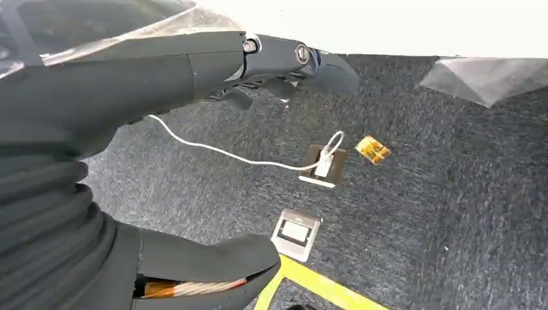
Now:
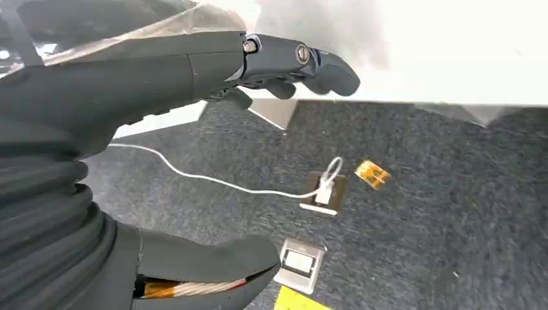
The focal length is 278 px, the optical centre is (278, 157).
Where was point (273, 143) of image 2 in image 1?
[274, 115]
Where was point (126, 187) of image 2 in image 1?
[126, 154]
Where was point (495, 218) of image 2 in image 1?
[490, 197]
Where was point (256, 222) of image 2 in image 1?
[254, 192]
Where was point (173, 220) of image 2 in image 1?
[172, 187]
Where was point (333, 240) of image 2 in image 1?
[330, 212]
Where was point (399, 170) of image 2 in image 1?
[399, 146]
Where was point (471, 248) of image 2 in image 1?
[463, 224]
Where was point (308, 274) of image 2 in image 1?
[303, 243]
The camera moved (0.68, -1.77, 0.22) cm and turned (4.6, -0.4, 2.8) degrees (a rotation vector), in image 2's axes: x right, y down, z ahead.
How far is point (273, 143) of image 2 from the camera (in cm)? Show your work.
Same point in image 1: (274, 115)
Lens distortion: small
Without the rotation = (274, 115) rotated by (-4.6, 0.4, -2.8) degrees = (274, 138)
Disparity in y = 138 - 143 = -5 px, too small to triangulate
Depth by eye ~ 94.8 cm
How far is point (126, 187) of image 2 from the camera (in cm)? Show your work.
Same point in image 1: (126, 154)
Lens distortion: small
Without the rotation = (126, 154) rotated by (-4.6, 0.4, -2.8) degrees = (129, 184)
Disparity in x = 129 - 126 = 3 px, too small to triangulate
Depth by eye ~ 119.3 cm
